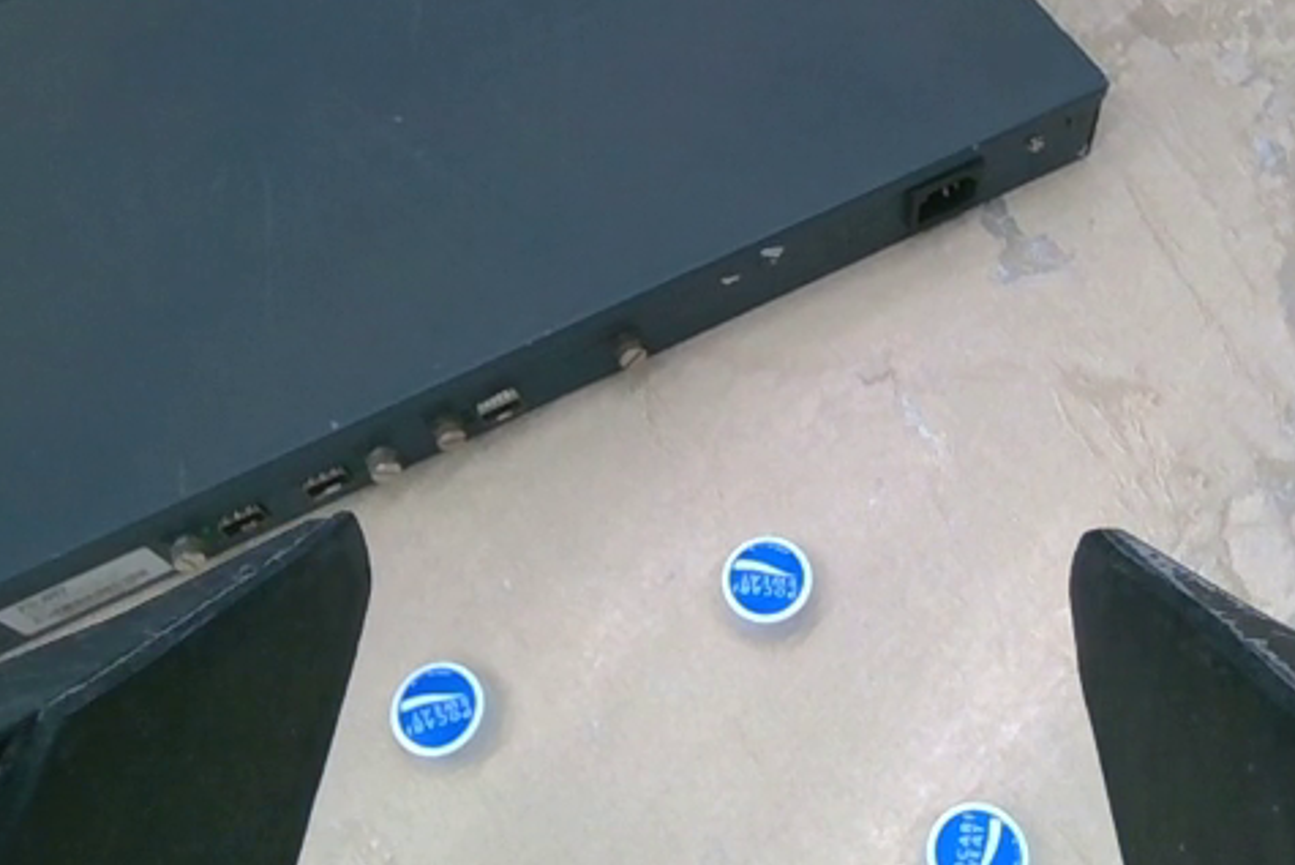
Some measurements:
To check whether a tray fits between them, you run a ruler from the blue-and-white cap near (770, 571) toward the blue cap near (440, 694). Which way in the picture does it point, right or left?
Left
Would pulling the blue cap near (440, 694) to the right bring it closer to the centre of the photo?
Yes
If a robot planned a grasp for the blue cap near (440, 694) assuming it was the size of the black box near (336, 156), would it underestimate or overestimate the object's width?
Overestimate
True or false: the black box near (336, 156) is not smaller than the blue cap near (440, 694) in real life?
True
